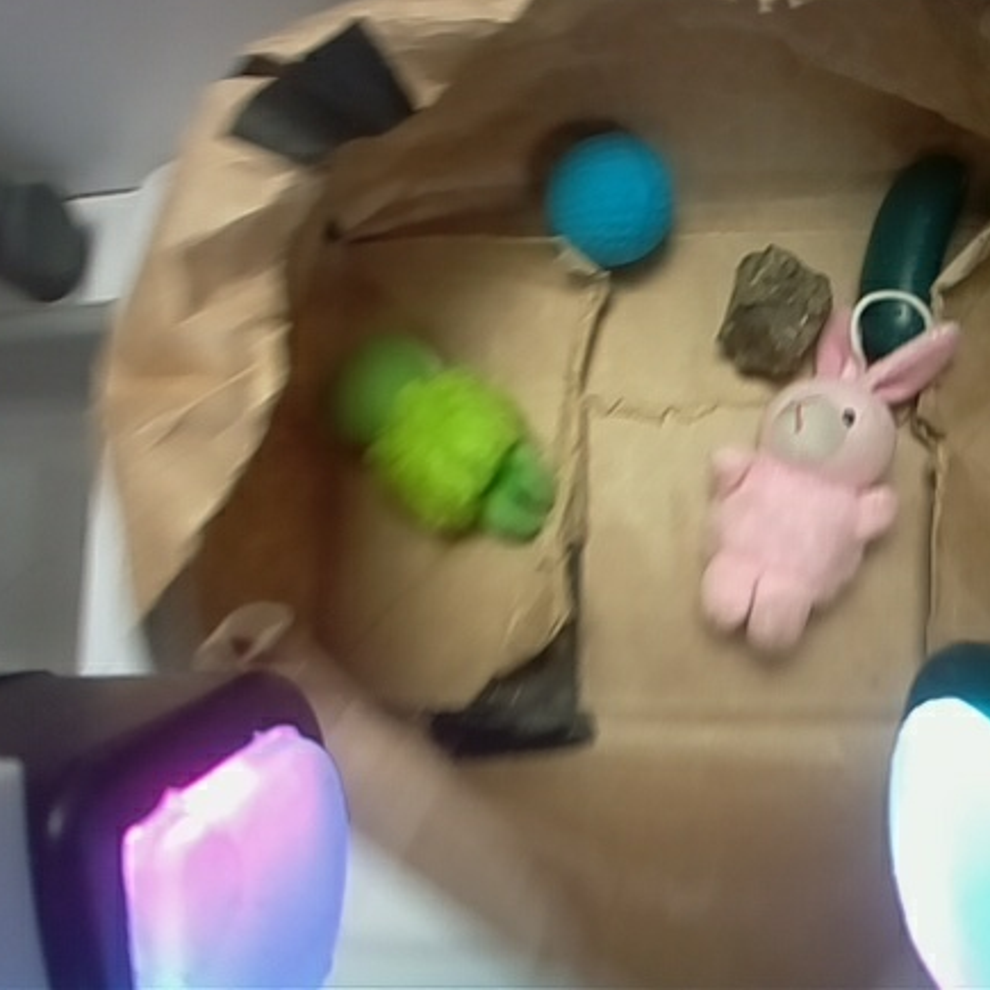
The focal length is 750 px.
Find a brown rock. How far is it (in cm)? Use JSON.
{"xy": [774, 315], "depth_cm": 22.4}
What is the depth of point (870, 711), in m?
0.22
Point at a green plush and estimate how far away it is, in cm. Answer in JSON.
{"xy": [444, 447], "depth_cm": 21.5}
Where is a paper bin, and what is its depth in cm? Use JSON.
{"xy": [194, 351], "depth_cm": 15.3}
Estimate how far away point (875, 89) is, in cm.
22.4
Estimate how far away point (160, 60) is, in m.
0.23
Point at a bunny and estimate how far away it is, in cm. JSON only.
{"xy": [797, 501], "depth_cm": 20.4}
